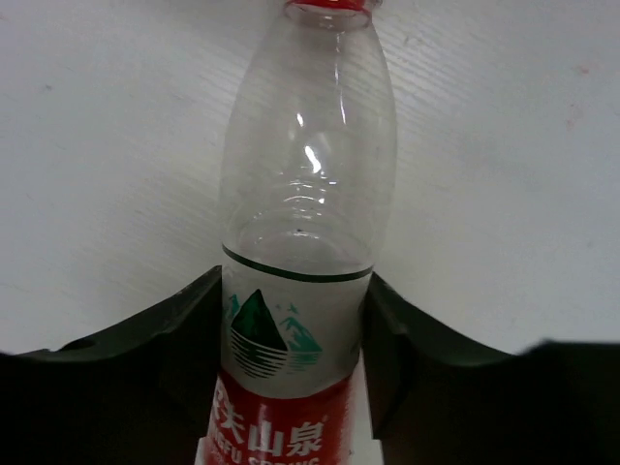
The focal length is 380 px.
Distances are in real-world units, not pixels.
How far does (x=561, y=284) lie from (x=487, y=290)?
3.5 centimetres

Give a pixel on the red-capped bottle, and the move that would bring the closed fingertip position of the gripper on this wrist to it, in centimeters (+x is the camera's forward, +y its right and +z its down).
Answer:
(301, 194), offset (0.8, 0.3, -3.5)

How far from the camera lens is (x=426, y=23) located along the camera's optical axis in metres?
0.154

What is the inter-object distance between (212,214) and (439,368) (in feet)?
0.446

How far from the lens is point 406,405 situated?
0.245 ft

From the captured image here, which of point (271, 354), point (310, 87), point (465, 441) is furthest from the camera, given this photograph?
point (310, 87)

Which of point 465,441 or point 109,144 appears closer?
point 465,441

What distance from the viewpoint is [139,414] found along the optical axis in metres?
0.073

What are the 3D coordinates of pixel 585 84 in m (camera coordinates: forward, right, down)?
(0.159, 0.116, -0.065)

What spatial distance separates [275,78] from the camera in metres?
0.157

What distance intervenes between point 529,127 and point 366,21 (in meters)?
0.083

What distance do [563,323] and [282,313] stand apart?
14.8 centimetres

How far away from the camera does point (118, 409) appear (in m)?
0.065

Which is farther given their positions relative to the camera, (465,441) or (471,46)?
(471,46)

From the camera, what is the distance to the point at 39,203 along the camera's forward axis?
0.172 m

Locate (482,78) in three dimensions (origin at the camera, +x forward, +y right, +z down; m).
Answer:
(0.159, 0.073, -0.067)

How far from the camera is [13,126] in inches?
6.48

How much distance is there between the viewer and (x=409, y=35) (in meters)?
0.155
